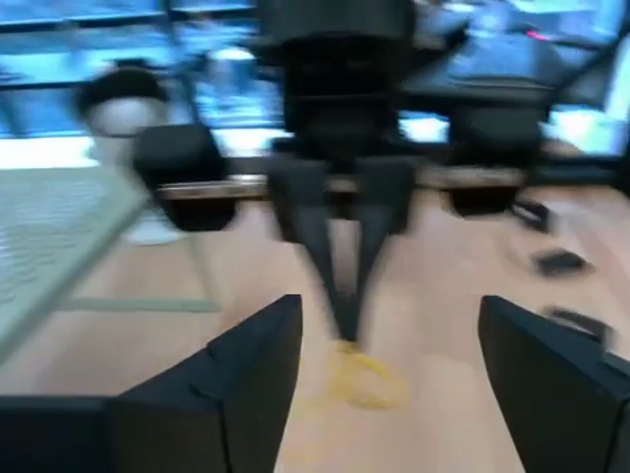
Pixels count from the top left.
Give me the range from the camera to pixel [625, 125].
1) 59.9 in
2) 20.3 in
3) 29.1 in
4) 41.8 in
2)
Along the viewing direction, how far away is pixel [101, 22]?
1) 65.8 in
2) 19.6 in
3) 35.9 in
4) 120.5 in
4)
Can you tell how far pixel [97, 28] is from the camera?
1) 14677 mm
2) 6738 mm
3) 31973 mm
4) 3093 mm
4)
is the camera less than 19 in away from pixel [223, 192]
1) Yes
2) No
1)
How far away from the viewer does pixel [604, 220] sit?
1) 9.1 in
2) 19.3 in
2)
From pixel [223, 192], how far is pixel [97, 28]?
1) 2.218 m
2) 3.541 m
2)
